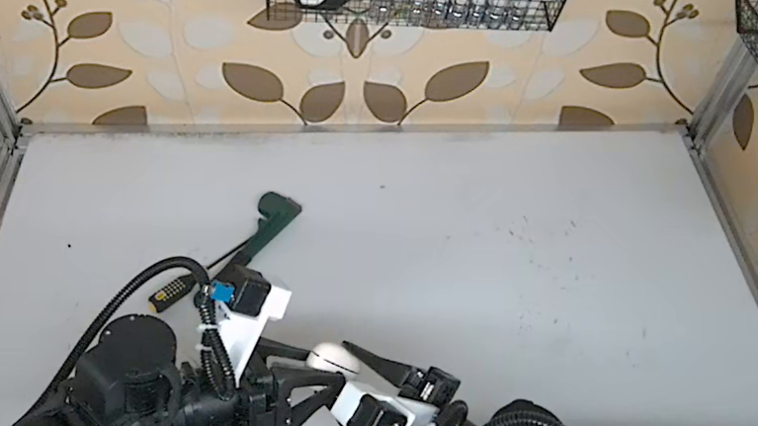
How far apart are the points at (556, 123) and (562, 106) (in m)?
0.039
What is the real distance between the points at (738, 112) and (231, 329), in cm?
99.8
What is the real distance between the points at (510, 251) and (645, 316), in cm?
20.1
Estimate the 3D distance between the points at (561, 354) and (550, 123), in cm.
44.9
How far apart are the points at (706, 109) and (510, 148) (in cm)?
32.1
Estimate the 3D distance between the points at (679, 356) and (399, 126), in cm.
56.2
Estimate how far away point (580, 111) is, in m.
1.228
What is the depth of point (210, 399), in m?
0.583
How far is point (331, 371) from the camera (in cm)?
63.5
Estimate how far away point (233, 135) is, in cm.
122.8
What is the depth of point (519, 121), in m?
1.243
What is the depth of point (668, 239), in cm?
108.4
